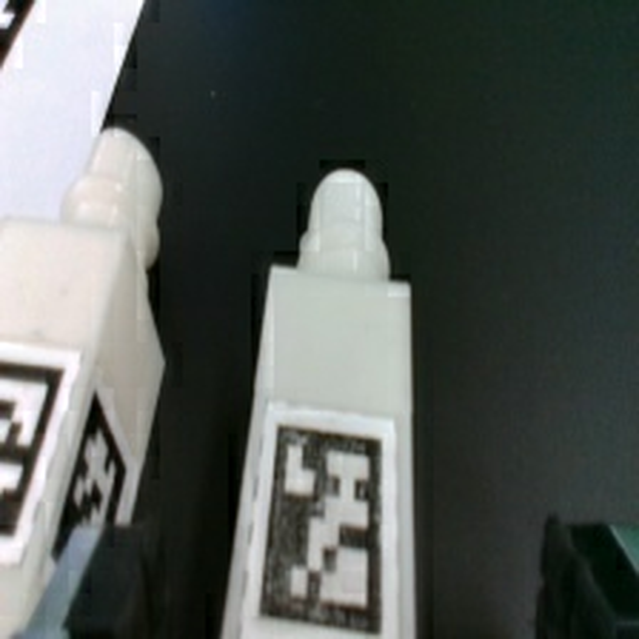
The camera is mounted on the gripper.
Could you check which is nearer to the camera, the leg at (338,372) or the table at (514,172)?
the leg

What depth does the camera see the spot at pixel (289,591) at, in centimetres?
7.2 centimetres

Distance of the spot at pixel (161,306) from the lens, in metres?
0.131 metres

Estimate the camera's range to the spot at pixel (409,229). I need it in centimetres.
14.3 centimetres

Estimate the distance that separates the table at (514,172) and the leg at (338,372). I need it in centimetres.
9.6 centimetres

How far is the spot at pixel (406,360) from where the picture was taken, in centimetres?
9.0 centimetres

